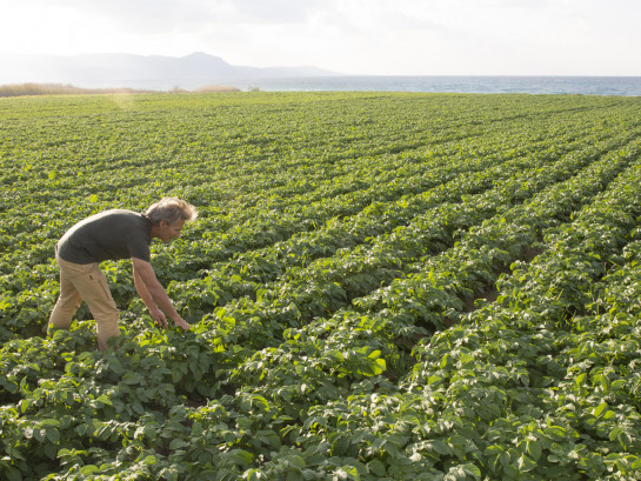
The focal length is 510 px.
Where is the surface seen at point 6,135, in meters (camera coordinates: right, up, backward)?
(-15.65, 5.23, -25.82)

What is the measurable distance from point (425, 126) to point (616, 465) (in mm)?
29180

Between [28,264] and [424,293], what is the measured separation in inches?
280

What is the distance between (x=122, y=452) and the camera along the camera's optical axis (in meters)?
4.19

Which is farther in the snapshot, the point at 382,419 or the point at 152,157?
the point at 152,157

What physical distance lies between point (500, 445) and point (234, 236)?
6.95m

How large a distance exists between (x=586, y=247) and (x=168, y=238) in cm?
745

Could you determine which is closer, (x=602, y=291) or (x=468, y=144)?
(x=602, y=291)

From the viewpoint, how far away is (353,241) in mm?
10122

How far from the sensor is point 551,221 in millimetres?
11490

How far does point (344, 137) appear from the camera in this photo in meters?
26.3

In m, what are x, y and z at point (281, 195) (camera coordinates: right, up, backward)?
(-1.08, 1.26, -14.43)

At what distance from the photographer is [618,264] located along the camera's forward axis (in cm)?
924

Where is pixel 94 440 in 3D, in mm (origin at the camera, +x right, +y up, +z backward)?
(-2097, -1859, -4798)

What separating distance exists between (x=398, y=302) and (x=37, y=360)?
4.31 m

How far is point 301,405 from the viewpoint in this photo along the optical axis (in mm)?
5165

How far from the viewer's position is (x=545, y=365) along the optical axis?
5.77m

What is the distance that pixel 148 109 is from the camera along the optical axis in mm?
42512

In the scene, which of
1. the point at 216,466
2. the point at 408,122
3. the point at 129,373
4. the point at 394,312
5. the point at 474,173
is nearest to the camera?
the point at 216,466

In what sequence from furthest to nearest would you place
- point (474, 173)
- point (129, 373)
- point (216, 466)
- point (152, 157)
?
1. point (152, 157)
2. point (474, 173)
3. point (129, 373)
4. point (216, 466)

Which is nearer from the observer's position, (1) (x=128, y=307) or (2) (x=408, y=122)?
(1) (x=128, y=307)

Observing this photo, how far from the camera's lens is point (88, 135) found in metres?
26.4

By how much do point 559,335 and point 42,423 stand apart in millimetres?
5680
